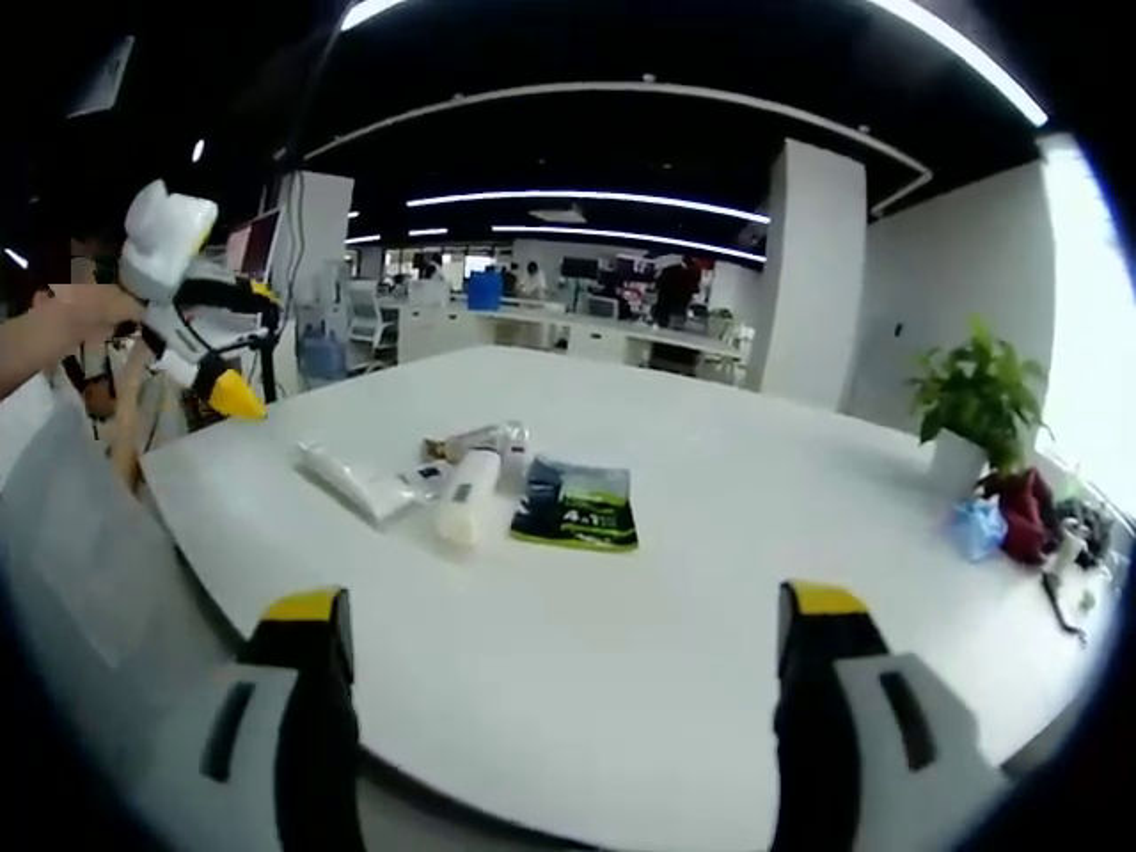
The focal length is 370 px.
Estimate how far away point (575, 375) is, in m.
0.950
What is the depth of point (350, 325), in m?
3.164
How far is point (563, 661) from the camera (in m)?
0.198
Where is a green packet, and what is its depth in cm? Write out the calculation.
Position in the image: (574, 506)
Edge pixels: (524, 497), (630, 511)
Apparent size = √((630 - 524)² + (511 - 497)²) = 107 px
Real size ≈ 10.8 cm
Depth = focal length × real size / apparent size = 370 × 10.8 / 107 = 37.3 cm
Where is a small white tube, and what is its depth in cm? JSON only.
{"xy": [471, 487], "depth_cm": 31.2}
